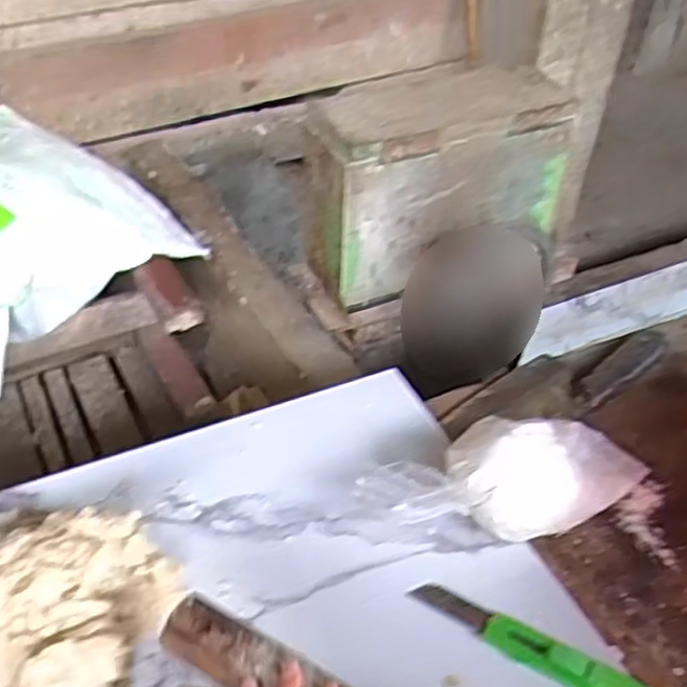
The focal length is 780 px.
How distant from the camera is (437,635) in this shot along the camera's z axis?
1.653 feet

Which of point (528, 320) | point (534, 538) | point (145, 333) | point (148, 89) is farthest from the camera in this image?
point (148, 89)

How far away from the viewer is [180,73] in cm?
159.0

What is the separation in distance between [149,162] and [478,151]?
0.708m

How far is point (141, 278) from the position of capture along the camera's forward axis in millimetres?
1057

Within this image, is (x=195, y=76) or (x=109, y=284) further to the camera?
(x=195, y=76)

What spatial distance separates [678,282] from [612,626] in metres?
1.705

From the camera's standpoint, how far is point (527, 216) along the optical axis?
3.611ft

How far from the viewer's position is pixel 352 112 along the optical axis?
97.6 centimetres

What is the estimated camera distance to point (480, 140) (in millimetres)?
989

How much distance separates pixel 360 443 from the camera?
2.057ft

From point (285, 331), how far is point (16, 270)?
35.6 cm

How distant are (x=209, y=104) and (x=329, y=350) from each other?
33.13 inches

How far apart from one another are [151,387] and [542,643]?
0.884 m

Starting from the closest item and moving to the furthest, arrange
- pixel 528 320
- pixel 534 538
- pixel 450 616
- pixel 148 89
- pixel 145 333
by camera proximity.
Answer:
pixel 450 616, pixel 534 538, pixel 528 320, pixel 145 333, pixel 148 89

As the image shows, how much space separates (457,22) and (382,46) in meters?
0.191

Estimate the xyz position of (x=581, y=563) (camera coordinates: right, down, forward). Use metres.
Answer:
(0.172, 0.159, 0.565)

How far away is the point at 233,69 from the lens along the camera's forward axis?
1645 millimetres

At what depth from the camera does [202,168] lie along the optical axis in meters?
1.618

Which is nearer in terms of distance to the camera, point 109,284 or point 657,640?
point 657,640

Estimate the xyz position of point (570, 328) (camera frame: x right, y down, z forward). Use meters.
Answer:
(0.552, -0.036, 1.915)

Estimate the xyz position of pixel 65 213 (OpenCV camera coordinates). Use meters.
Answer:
(-0.358, -0.167, 1.005)
